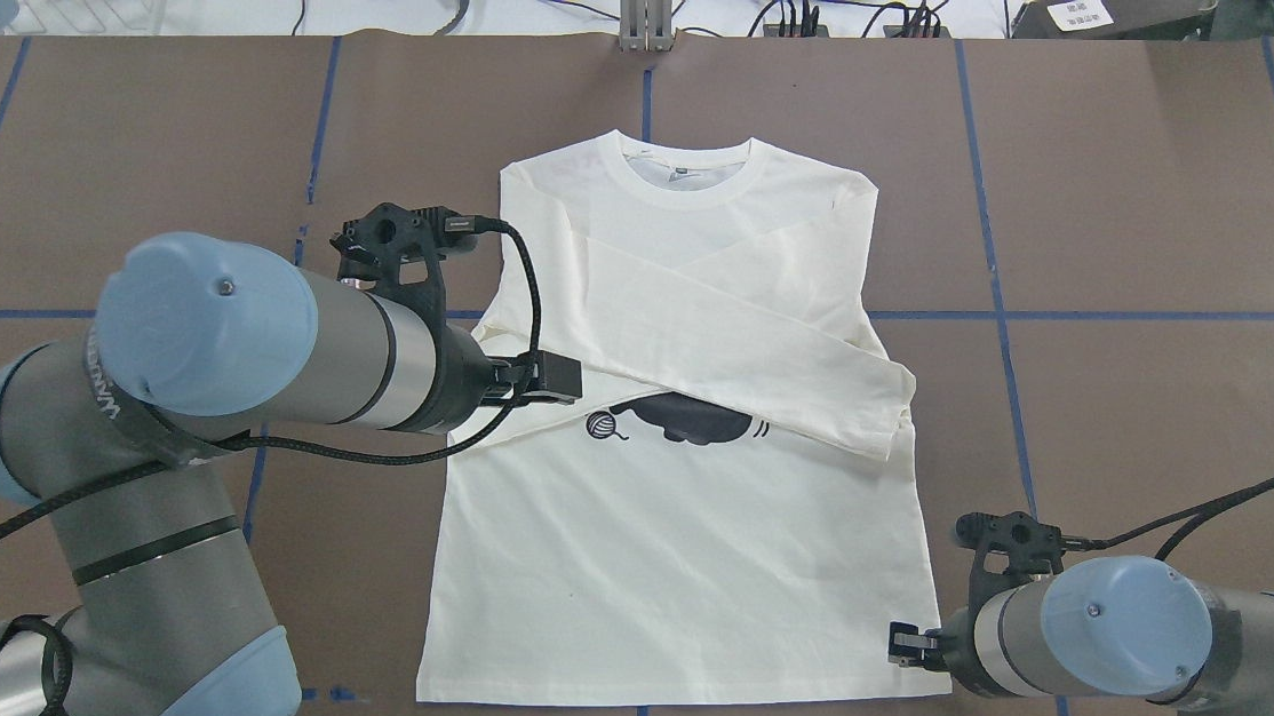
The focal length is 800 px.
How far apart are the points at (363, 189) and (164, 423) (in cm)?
65.8
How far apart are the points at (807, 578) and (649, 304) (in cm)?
34.3
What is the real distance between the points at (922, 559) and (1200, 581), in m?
0.278
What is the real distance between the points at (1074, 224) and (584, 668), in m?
0.749
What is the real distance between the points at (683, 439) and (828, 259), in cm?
27.9
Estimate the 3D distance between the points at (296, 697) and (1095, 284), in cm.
90.0
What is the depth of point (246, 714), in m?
0.383
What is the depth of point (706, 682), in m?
0.757
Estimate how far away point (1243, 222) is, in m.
0.947
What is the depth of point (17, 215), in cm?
93.5
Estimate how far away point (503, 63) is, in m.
1.025
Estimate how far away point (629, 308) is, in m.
0.894
